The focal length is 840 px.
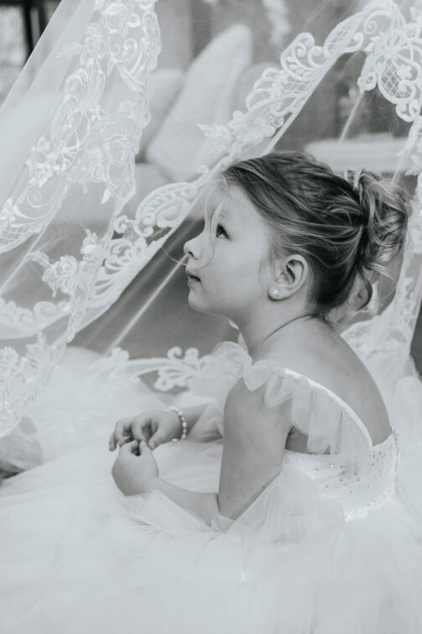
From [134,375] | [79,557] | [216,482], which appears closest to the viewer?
[79,557]

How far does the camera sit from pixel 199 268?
129 cm

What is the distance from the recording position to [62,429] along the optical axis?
165 cm

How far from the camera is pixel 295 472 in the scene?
117 cm

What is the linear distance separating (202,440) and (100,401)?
0.87 ft

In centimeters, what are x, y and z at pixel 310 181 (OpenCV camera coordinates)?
(15, -21, 128)

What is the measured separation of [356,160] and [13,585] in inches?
39.5

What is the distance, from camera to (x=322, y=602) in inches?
42.0

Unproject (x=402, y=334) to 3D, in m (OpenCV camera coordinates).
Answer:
(0.40, 0.04, 1.74)

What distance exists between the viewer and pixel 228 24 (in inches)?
60.4

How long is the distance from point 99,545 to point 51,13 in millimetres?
2274

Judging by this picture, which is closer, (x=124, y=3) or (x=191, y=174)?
(x=124, y=3)

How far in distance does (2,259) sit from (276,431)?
486mm

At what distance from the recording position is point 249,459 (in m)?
1.16

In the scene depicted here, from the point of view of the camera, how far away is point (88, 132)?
124cm

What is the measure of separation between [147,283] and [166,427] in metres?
0.38

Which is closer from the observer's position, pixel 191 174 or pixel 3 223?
pixel 3 223

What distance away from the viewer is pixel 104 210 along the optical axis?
1.30m

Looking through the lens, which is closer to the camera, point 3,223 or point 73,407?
point 3,223

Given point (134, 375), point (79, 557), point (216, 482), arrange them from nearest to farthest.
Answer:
1. point (79, 557)
2. point (216, 482)
3. point (134, 375)

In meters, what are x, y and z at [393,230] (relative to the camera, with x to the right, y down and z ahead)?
(0.29, -0.14, 1.32)

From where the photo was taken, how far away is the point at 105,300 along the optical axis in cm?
145

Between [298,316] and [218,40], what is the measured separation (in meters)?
0.57
